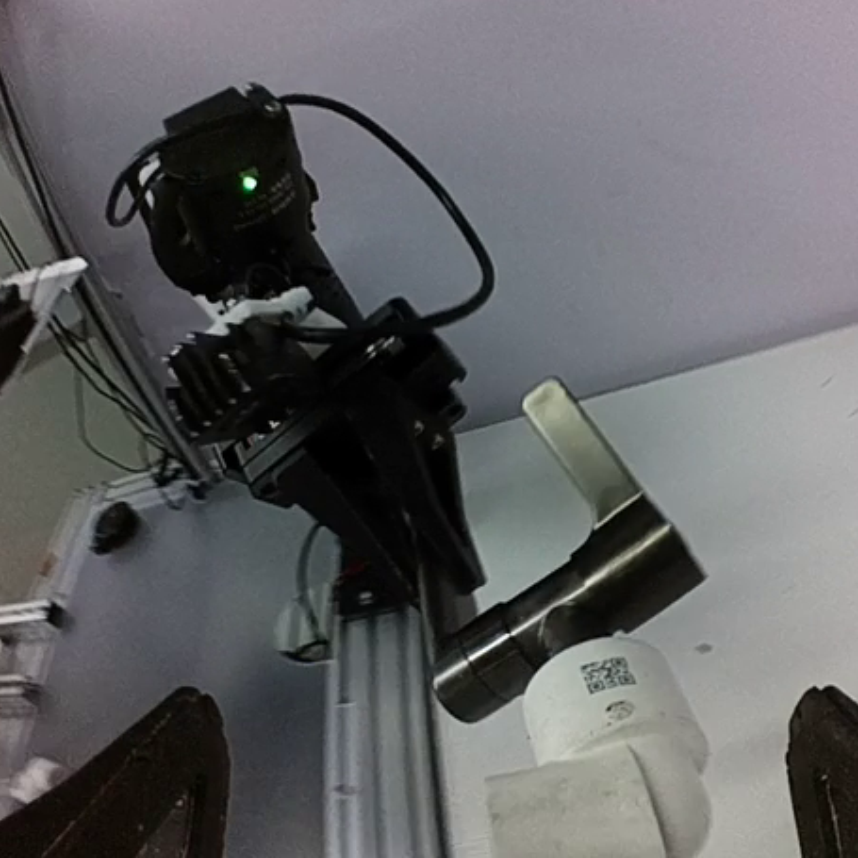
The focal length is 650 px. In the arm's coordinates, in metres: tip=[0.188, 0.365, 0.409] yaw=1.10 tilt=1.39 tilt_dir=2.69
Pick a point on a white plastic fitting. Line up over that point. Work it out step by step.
White plastic fitting: at (615, 787)
Spot straight below the gripper: (557, 790)
Gap right in the image: about 0.012 m
Gap up in the image: about -0.001 m
Image right, in the arm's axes = (cos(yaw), sin(yaw)) = (cos(1.10), sin(1.10)) = (0.454, 0.891)
Image up, in the arm's axes = (-sin(yaw), cos(yaw)) = (-0.891, 0.454)
Move = gap right * image right + gap up * image up = 0.012 * (0.454, 0.891) + (-0.001) * (-0.891, 0.454) = (0.006, 0.010) m
Goal = tip + move = (0.188, 0.365) + (0.006, 0.010) = (0.194, 0.375) m
Length of the move = sqrt(0.006^2 + 0.010^2) = 0.012 m
Lined up to begin with (within 0.02 m)? 0.012 < 0.02, so yes
